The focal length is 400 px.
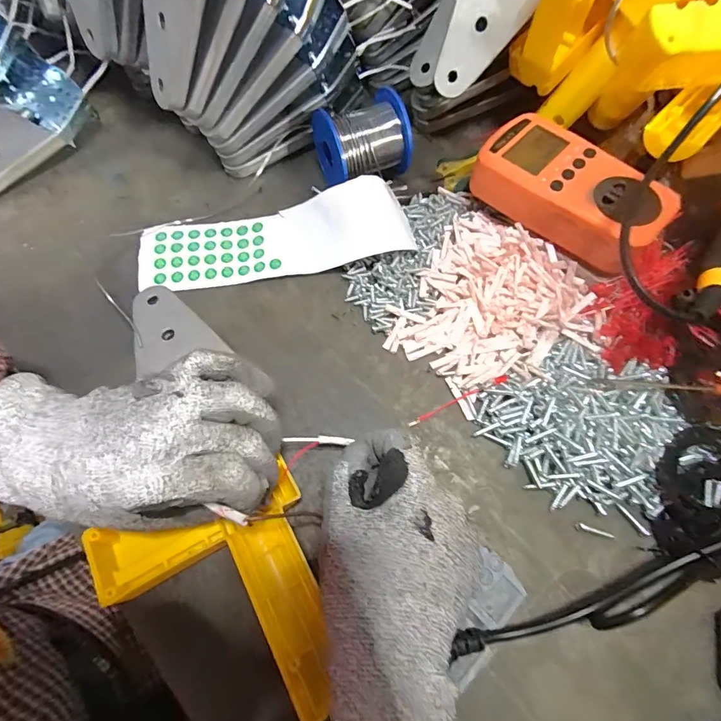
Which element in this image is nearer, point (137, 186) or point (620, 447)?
point (620, 447)

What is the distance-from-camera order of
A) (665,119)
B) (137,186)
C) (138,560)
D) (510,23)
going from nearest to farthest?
(138,560) < (665,119) < (510,23) < (137,186)

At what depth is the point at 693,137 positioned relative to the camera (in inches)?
9.99

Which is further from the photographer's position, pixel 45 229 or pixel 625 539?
pixel 45 229

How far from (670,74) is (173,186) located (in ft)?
1.208

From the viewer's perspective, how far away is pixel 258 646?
0.739 ft

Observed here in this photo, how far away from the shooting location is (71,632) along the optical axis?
0.305m

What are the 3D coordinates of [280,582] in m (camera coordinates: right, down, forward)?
(-0.045, 0.125, 0.223)

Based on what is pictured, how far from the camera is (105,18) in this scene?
29.2 centimetres

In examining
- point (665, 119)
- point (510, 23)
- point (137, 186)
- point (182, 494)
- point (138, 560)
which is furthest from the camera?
point (137, 186)

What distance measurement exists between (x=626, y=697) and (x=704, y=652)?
53 mm

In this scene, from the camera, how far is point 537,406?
26.9cm

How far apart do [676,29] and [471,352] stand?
21.0 cm

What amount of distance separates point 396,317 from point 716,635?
26.8cm

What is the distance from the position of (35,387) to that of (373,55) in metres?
0.379

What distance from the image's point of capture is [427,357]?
295 millimetres

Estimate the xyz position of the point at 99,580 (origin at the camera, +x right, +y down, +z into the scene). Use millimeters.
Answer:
(-140, 118, 212)

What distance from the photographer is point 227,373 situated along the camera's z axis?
212 mm

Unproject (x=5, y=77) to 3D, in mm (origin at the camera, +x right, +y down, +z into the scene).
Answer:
(-310, -246, 354)

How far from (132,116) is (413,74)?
26.8 centimetres

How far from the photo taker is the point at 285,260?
12.59 inches

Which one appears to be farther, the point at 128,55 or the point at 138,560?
the point at 128,55

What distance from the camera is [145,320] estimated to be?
28.7cm
